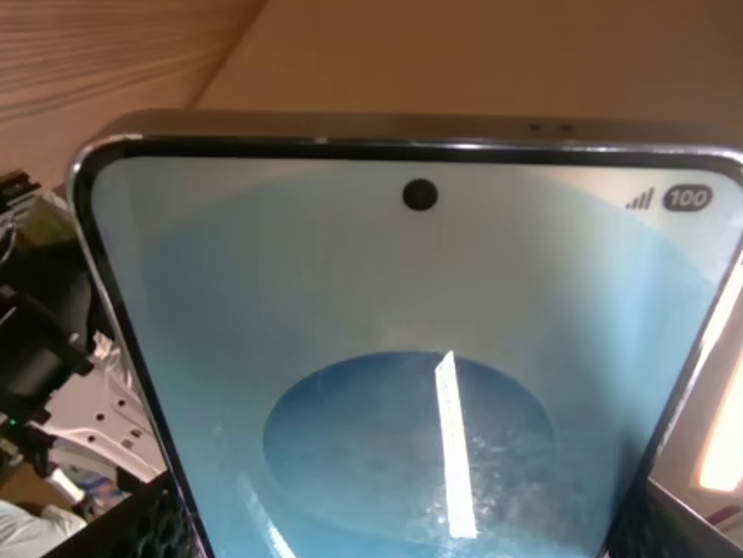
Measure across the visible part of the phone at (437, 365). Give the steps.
Physical span ≈ 7.3 cm
Opposite edges: (129, 360), (696, 371)
Span in pixels = sqrt((696 - 129)^2 + (371 - 360)^2) = 567 px
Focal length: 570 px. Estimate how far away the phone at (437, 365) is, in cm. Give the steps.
Distance from the camera = focal length * physical span / span in pixels = 570 * 7.3 / 567 = 7.3 cm
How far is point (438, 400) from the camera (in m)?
0.077
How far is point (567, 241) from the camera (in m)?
0.064
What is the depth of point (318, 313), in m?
0.069
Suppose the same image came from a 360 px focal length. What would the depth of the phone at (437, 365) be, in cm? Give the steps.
Distance from the camera = focal length * physical span / span in pixels = 360 * 7.3 / 567 = 4.6 cm
